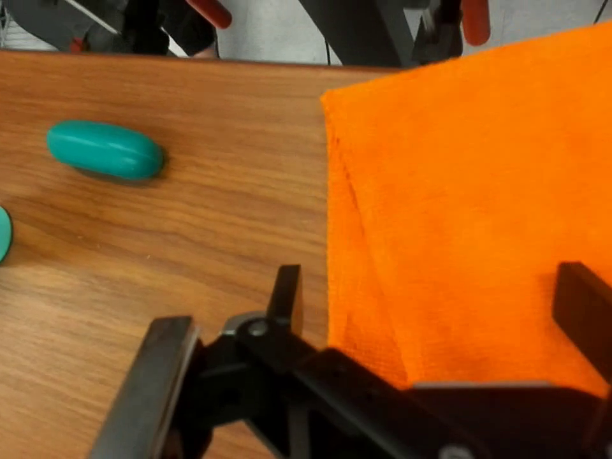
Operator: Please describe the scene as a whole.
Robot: The photo looks down on a wood-grain tabletop with an orange cloth on the right and a teal, capsule-shaped object on the left. Dark gripper parts extend into the foreground, and another teal item is partly visible at the left edge. Black equipment with reddish parts stands beyond the table.
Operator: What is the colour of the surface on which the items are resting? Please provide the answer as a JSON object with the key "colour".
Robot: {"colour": "brown"}
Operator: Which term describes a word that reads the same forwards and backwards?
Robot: A palindrome
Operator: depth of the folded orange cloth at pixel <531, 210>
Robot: 0.176 m
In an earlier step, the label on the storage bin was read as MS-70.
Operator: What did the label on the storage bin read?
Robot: MS-70
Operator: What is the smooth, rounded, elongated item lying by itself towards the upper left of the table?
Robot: It is a glossy, capsule-shaped object whose exact purpose is not clear.
